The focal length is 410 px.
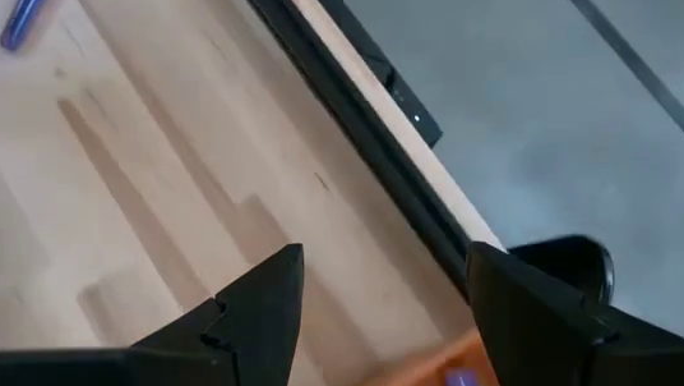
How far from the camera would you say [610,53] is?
1.42m

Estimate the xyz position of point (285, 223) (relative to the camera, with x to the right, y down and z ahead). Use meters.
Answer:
(-0.035, 0.019, 0.259)

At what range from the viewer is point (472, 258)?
10.0 centimetres

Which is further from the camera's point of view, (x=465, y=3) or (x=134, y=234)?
(x=465, y=3)

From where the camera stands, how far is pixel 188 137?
0.866ft

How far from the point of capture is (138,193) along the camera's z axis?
252 millimetres

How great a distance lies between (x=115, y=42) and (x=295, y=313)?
25.9cm

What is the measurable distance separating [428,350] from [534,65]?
4.460 ft

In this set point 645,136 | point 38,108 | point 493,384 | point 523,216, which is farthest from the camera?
point 645,136

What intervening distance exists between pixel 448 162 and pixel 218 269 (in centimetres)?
105.5

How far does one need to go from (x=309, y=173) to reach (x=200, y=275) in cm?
9.0

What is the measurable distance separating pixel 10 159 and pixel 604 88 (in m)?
1.61

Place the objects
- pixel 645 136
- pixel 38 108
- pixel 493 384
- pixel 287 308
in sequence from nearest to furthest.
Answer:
pixel 287 308 → pixel 493 384 → pixel 38 108 → pixel 645 136

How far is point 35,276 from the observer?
233 mm

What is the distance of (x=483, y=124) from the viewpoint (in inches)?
50.04

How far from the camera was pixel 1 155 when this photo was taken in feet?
0.81

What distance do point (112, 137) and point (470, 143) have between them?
1.13m

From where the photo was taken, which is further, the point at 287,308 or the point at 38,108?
the point at 38,108

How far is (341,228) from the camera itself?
0.26 m

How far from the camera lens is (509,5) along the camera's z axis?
55.60 inches

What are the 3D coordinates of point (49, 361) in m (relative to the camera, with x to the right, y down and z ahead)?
(-0.025, 0.014, 0.036)

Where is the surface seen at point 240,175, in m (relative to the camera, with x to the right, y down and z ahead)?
(-0.064, -0.011, 0.262)
